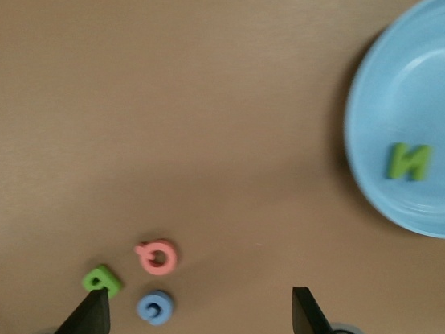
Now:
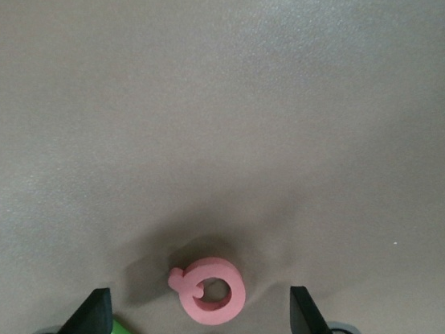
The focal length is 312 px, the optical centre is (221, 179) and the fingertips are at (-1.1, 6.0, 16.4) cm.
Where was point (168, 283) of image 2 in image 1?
[133, 250]
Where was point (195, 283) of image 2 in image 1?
[148, 251]
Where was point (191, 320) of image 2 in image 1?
[145, 271]
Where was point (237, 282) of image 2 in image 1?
[172, 254]
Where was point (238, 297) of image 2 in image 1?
[172, 262]
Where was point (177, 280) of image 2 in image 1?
[138, 248]
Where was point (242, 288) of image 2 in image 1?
[174, 257]
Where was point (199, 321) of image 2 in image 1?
[149, 272]
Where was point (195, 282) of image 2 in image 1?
[148, 251]
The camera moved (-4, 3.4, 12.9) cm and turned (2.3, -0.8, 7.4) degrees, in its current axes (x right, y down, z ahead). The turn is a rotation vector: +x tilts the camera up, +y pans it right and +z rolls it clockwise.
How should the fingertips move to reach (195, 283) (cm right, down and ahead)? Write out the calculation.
In image 1: (148, 251)
Lens distortion: small
Corrected for the turn = (148, 251) rotated by (-2.3, 0.8, -7.4) degrees = (163, 273)
Parallax in x = 163 - 195 = -32 px
Pixels from centre = 163 - 221 = -58 px
Depth = (focal length * move right - pixels from centre * move ahead) / parallax = (312 * (-4) - (-58) * 12.9) / (-32) = (-1248 - (-748.2)) / (-32) = -499.8 / (-32) = 15.6 cm
Right of the camera = (x - centre x) * depth / focal length = (195 - 221) * 15.6 / 312 = -1.3 cm
Down from the camera = (y - centre y) * depth / focal length = (283 - 179) * 15.6 / 312 = 5.2 cm
Offset = (right, down, depth) - fingertips = (-1.3, 5.2, 15.6) - (-1.1, 6.0, 16.4) = (-0.2, -0.8, -0.8) cm
Between the fingers? yes
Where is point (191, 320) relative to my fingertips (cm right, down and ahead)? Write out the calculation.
In image 1: (145, 271)
Lens distortion: small
Corrected for the turn = (145, 271) rotated by (-2.3, 0.8, -7.4) degrees = (162, 293)
Parallax in x = 162 - 191 = -29 px
Pixels from centre = 162 - 221 = -59 px
Depth = (focal length * move right - pixels from centre * move ahead) / parallax = (312 * (-4) - (-59) * 12.9) / (-29) = (-1248 - (-761.1)) / (-29) = -486.9 / (-29) = 16.8 cm
Right of the camera = (x - centre x) * depth / focal length = (191 - 221) * 16.8 / 312 = -1.6 cm
Down from the camera = (y - centre y) * depth / focal length = (320 - 179) * 16.8 / 312 = 7.6 cm
Offset = (right, down, depth) - fingertips = (-1.6, 7.6, 16.8) - (-1.1, 6.0, 16.4) = (-0.5, 1.6, 0.4) cm
Between the fingers? maybe
